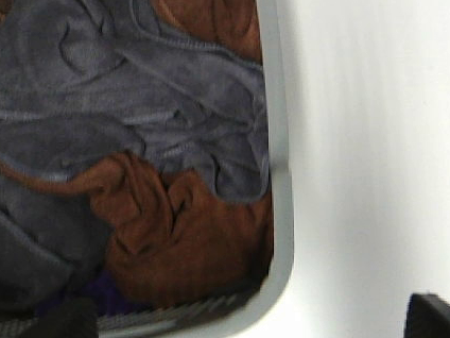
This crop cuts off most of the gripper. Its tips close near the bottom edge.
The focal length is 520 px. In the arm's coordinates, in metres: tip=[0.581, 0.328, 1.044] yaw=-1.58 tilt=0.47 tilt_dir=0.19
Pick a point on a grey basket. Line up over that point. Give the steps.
Grey basket: at (278, 231)
Where the gripper would land: (269, 291)
Gap right in the picture: about 0.004 m
Gap up in the picture: about 0.028 m
Picture right, in the arm's axes = (cos(yaw), sin(yaw)) = (cos(-1.58), sin(-1.58)) = (-0.009, -1.000)
Picture up, in the arm's axes = (-sin(yaw), cos(yaw)) = (1.000, -0.009)
Move = gap right * picture right + gap up * picture up = 0.004 * (-0.009, -1.000) + 0.028 * (1.000, -0.009) = (0.028, -0.004) m
New position = tip + move = (0.581, 0.328) + (0.028, -0.004) = (0.609, 0.324) m
Distance to move = sqrt(0.028^2 + (-0.004)^2) = 0.028 m
Lined up to begin with (within 0.02 m)? 0.028 >= 0.02, so no
